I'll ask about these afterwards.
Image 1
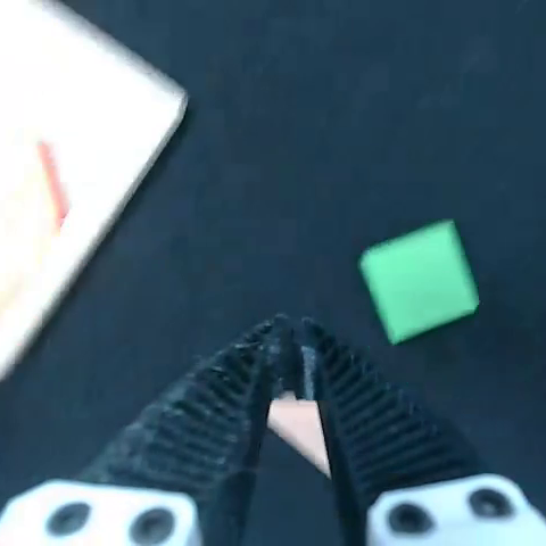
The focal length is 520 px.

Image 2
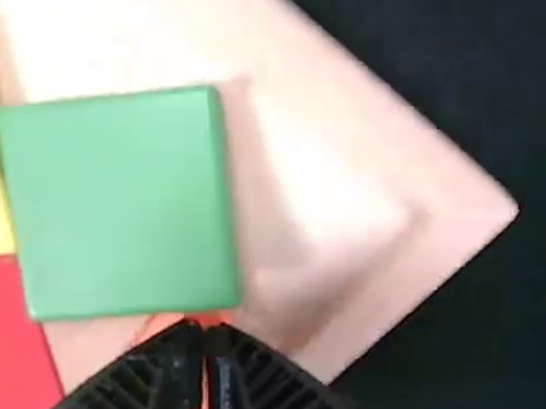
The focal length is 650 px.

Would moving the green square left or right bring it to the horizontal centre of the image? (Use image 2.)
right
